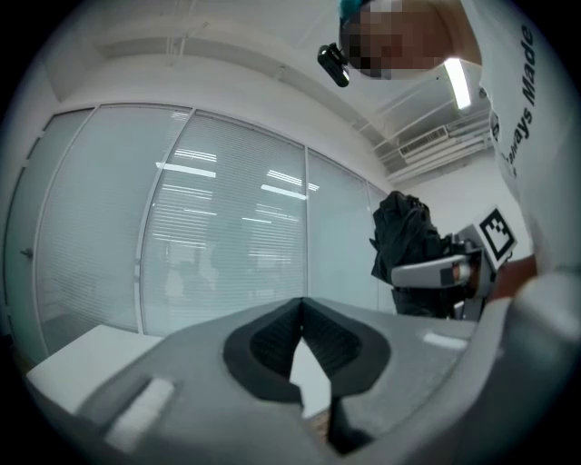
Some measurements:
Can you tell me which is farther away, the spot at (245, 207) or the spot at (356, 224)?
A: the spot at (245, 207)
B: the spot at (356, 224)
B
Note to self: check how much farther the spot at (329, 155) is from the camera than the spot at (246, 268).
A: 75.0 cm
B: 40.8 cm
A
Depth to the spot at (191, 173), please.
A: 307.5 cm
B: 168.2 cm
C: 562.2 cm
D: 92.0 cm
D
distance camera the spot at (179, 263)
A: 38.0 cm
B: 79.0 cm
B
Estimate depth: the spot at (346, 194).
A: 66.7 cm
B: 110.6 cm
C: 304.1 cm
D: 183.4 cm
D
